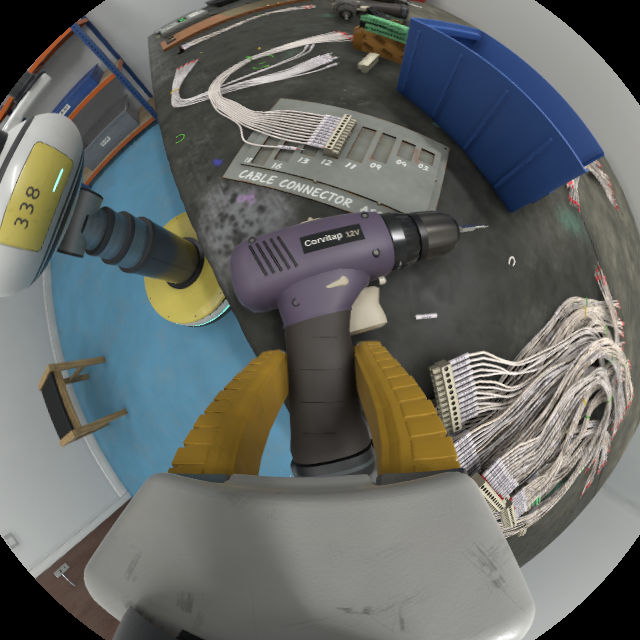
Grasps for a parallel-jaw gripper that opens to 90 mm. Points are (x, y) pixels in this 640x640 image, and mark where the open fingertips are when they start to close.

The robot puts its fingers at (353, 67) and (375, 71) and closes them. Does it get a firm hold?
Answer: Yes

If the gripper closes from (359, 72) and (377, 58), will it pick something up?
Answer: No

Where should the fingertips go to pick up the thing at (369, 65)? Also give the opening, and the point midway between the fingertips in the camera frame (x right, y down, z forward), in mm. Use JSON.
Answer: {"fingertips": [[357, 61], [380, 67]], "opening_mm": 37, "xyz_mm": [75, -392, 193]}

